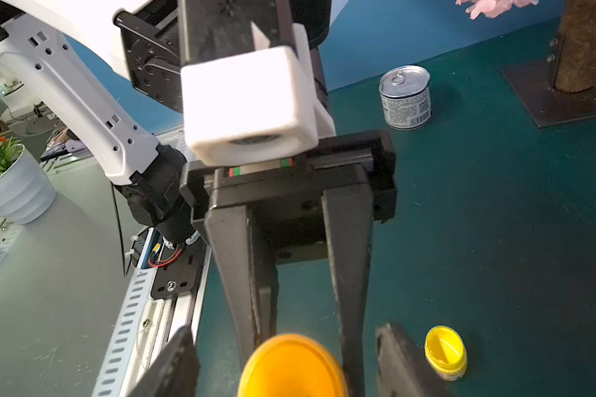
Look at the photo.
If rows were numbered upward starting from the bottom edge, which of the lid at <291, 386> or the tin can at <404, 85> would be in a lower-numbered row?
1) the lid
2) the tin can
1
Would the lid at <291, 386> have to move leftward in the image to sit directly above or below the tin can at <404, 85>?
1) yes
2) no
2
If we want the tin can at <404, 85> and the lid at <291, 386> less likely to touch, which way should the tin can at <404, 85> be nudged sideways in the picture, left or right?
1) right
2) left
1
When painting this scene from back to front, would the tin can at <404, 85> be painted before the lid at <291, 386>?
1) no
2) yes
2
